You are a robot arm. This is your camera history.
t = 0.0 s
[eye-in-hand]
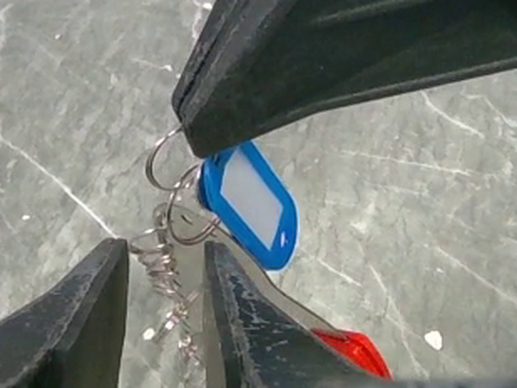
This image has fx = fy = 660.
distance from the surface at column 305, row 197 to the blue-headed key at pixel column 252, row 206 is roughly 26.5 centimetres
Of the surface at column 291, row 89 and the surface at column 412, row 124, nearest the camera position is the surface at column 291, row 89.
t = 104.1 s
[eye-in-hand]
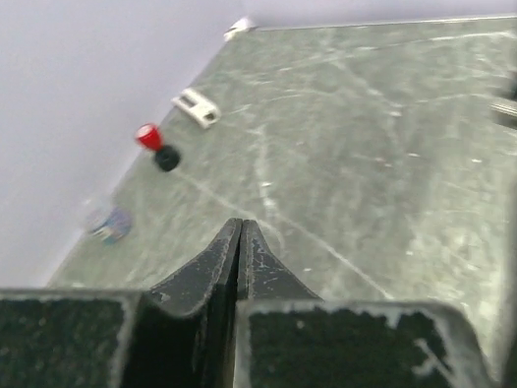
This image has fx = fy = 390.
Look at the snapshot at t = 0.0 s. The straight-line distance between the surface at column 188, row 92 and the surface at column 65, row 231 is 31.7 centimetres.
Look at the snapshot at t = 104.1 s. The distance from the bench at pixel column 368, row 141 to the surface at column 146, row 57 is 40.3 centimetres.
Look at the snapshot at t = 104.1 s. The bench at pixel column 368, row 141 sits 49.7 centimetres from the camera.
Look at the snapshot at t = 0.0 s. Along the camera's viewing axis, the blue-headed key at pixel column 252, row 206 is 16.6 centimetres out.
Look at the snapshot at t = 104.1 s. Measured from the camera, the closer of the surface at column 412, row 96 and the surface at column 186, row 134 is the surface at column 412, row 96.
